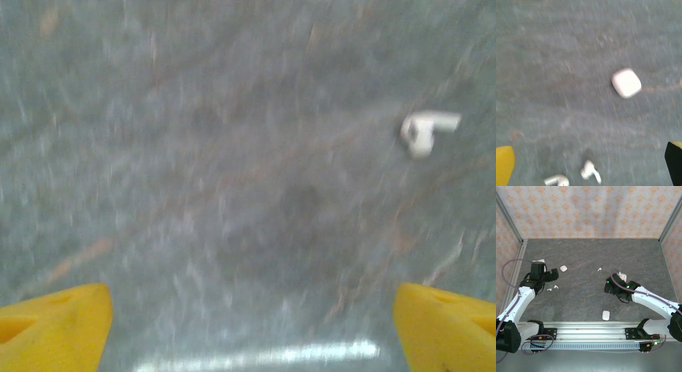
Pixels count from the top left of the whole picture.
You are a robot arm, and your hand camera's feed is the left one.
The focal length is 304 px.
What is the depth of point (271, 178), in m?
0.19
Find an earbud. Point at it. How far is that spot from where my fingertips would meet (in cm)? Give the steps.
Where the fingertips would meet: at (252, 297), depth ≈ 9.3 cm
Earbud: at (425, 130), depth ≈ 17.2 cm
Ahead = object depth - fingertip depth = 17.2 - 9.3 = 7.9 cm
Right of the fingertips ≈ 9.9 cm
Down from the fingertips ≈ -6.5 cm
Straight-line distance = √(ahead² + right² + down²) = √(7.9² + 9.9² + (-6.5)²) = 14.2 cm
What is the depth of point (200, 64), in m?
0.20
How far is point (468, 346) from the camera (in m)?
0.06
